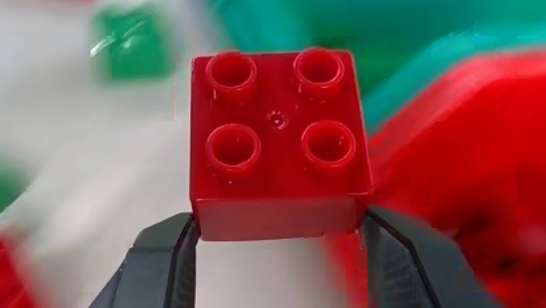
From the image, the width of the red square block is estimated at 0.032m.
